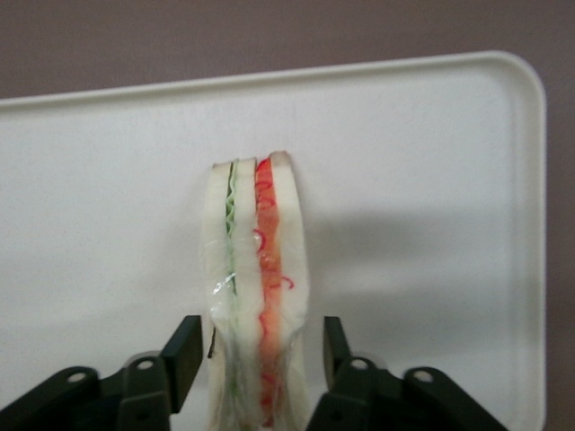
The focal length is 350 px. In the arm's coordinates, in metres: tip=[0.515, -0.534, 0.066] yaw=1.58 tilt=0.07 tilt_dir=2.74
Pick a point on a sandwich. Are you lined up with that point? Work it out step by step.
Sandwich: pixel (256, 260)
Spot straight below the gripper: (264, 331)
Error right in the picture ~ -0.003 m
Error up in the picture ~ 0.035 m
Picture right, in the arm's axes = (cos(yaw), sin(yaw)) = (cos(1.58), sin(1.58)) = (-0.009, 1.000)
Picture up, in the arm's axes = (-sin(yaw), cos(yaw)) = (-1.000, -0.009)
Move = error right * picture right + error up * picture up = -0.003 * (-0.009, 1.000) + 0.035 * (-1.000, -0.009) = (-0.035, -0.003) m
Goal = tip + move = (0.515, -0.534) + (-0.035, -0.003) = (0.480, -0.537) m
Distance to move = sqrt((-0.035)**2 + (-0.003)**2) = 0.035 m
Lined up (within 0.02 m)? 0.035 >= 0.02, so no
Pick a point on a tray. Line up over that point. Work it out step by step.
Tray: pixel (431, 180)
Spot straight below the gripper: (264, 331)
Error right in the picture ~ 0.105 m
Error up in the picture ~ 0.070 m
Picture right, in the arm's axes = (cos(yaw), sin(yaw)) = (cos(1.58), sin(1.58)) = (-0.009, 1.000)
Picture up, in the arm's axes = (-sin(yaw), cos(yaw)) = (-1.000, -0.009)
Move = error right * picture right + error up * picture up = 0.105 * (-0.009, 1.000) + 0.070 * (-1.000, -0.009) = (-0.071, 0.104) m
Goal = tip + move = (0.515, -0.534) + (-0.071, 0.104) = (0.444, -0.430) m
Distance to move = sqrt((-0.071)**2 + 0.104**2) = 0.126 m
Lined up before the move (within 0.02 m)? 0.126 >= 0.02, so no
